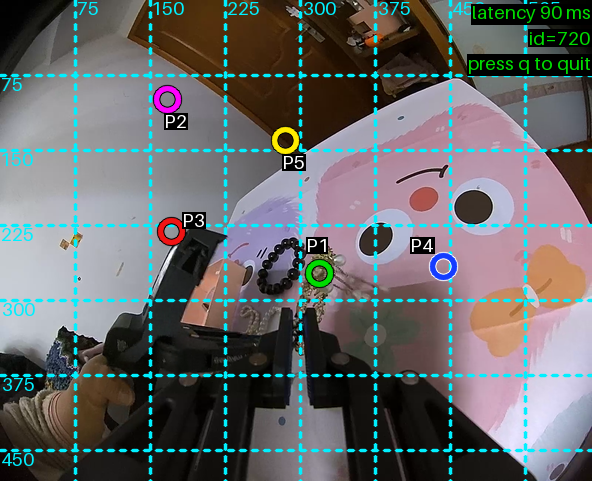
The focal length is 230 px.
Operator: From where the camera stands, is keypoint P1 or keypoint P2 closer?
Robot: Keypoint P1
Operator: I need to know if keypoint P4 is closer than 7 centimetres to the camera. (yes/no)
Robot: No
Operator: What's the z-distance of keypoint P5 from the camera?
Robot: Approx. 160.2 centimetres
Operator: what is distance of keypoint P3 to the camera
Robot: Approx. 93.6 centimetres
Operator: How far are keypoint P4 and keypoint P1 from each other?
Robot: Approx. 10.9 centimetres
